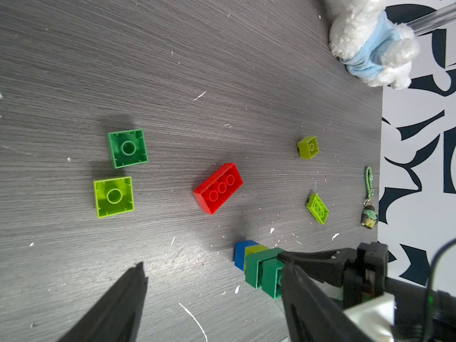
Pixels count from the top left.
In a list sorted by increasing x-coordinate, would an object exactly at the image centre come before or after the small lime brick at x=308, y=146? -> before
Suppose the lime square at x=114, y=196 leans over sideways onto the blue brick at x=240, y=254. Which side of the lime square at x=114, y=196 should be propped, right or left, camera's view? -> right
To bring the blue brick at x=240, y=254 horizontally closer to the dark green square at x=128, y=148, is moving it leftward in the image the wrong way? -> no
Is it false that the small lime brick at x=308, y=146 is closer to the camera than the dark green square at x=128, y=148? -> yes
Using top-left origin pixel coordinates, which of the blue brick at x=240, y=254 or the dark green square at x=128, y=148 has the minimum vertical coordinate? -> the dark green square
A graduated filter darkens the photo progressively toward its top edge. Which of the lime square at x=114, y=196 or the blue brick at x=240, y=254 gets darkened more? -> the lime square
